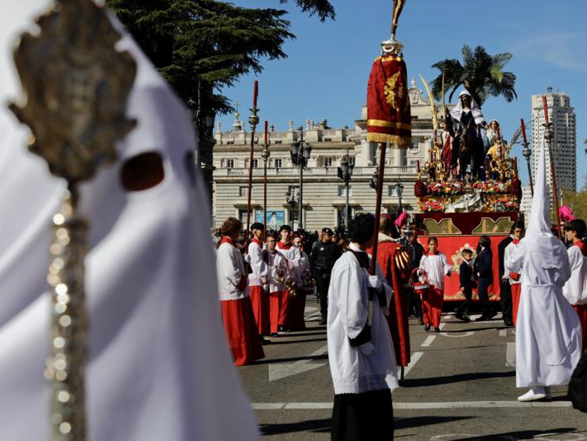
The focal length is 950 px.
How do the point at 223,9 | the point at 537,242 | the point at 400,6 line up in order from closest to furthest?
the point at 400,6
the point at 537,242
the point at 223,9

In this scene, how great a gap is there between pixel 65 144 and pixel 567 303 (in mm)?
9500

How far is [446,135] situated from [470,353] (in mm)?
11278

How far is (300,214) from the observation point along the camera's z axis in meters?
41.9

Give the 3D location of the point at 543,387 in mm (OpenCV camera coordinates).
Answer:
(2560, 1706, 9707)

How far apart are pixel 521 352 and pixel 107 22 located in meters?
9.03

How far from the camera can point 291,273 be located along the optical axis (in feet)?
60.8

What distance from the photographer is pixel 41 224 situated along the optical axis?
5.27 feet

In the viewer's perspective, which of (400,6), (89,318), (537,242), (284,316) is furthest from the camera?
(284,316)

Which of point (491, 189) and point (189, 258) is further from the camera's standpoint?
point (491, 189)

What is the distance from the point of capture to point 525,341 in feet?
32.1

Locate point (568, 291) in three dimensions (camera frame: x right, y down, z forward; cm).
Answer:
(338, 87, 1164)

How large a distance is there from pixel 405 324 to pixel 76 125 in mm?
9630

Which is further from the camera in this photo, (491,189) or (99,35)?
(491,189)

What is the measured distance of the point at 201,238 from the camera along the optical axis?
5.85ft

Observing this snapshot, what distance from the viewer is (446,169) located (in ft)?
79.9

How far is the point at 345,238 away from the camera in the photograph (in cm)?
2048

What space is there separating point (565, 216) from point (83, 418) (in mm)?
18468

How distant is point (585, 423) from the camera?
27.1 ft

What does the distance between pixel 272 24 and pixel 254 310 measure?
781 centimetres

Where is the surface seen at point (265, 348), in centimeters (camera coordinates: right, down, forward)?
(-45, 205, 1514)

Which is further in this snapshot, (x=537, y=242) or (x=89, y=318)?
(x=537, y=242)

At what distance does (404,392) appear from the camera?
10217mm
